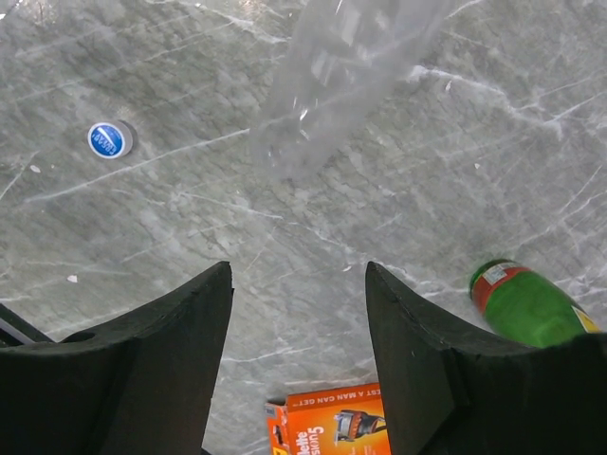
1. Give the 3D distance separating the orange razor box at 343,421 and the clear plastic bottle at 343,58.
37.1 centimetres
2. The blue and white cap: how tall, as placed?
1.5 centimetres
